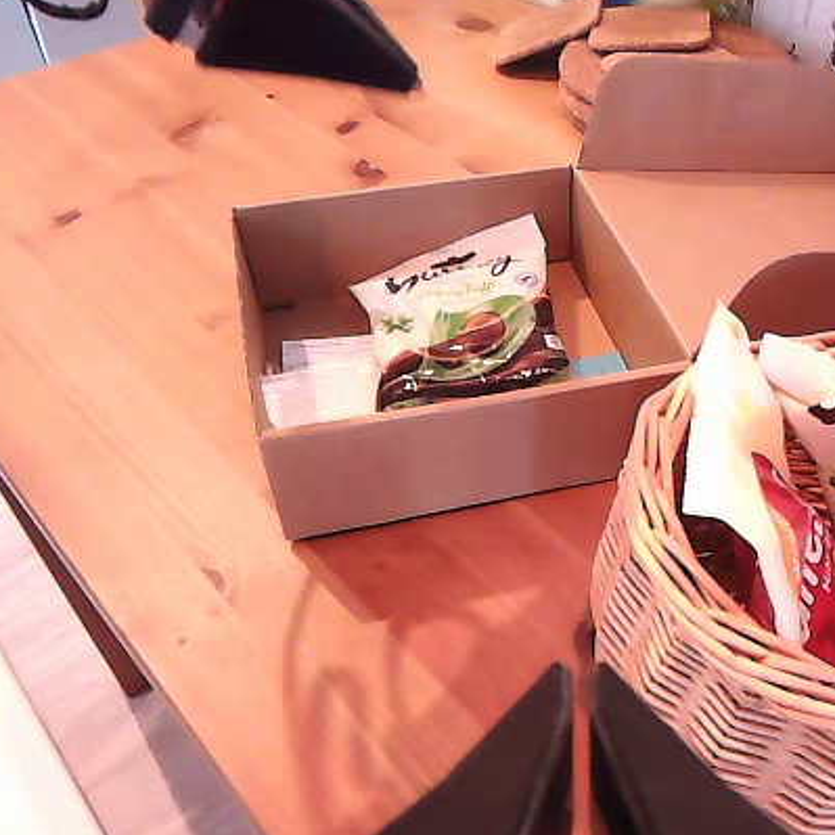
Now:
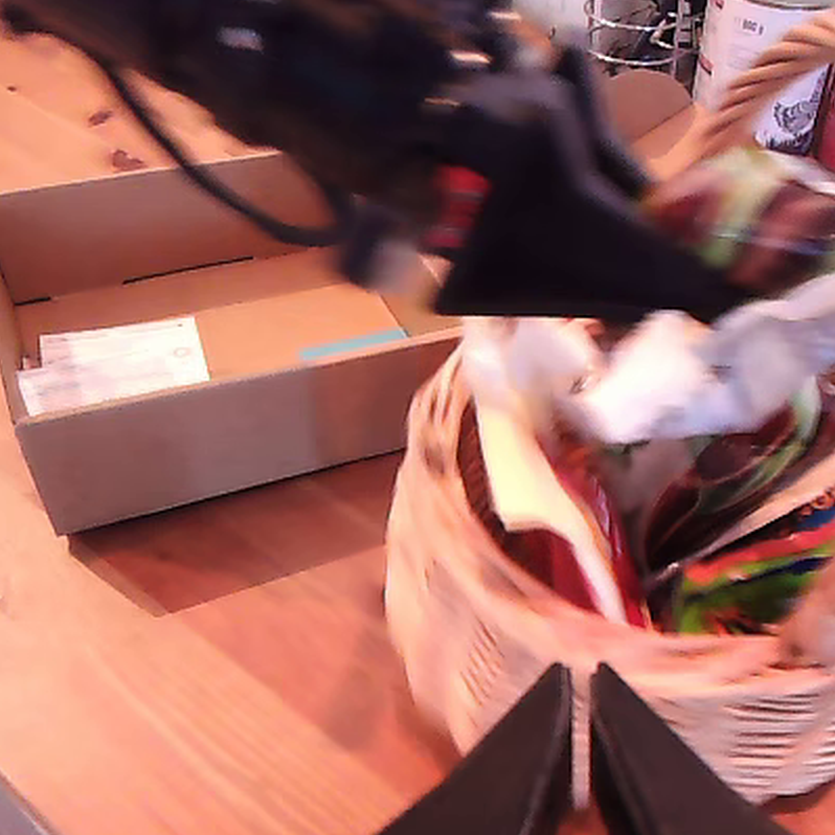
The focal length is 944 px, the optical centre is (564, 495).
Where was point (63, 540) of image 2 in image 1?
[291, 544]
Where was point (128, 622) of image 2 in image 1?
[342, 629]
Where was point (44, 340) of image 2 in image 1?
[287, 345]
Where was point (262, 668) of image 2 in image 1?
[463, 691]
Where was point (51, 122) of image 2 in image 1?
[303, 132]
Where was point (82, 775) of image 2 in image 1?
[291, 777]
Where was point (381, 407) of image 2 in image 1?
[599, 437]
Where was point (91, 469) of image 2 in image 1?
[322, 479]
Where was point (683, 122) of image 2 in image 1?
out of view
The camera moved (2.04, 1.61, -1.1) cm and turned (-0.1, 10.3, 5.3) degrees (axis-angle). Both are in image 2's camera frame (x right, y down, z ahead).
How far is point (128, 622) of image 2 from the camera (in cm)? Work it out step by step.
Same point in image 1: (342, 629)
Lens distortion: small
Without the rotation = (342, 629) rotated by (0.1, -10.3, -5.3) degrees = (168, 665)
Shift in y = 665 − 622 = 43 px
Pixels from centre = 665 − 495 = 170 px
Depth = (focal length × move down − pixels from centre × move ahead) / shift = (944 × 1.61 − 170 × (-1.1)) / 43 = (1519.84 − (-187)) / 43 = 1706.84 / 43 = 39.7 cm
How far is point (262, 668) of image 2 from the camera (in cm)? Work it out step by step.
Same point in image 1: (463, 691)
Lens distortion: small
Without the rotation = (463, 691) rotated by (0.1, -10.3, -5.3) degrees = (306, 713)
Shift in y = 713 − 668 = 45 px
Pixels from centre = 713 − 495 = 218 px
Depth = (focal length × move down − pixels from centre × move ahead) / shift = (944 × 1.61 − 218 × (-1.1)) / 45 = (1519.84 − (-239.8)) / 45 = 1759.64 / 45 = 39.1 cm
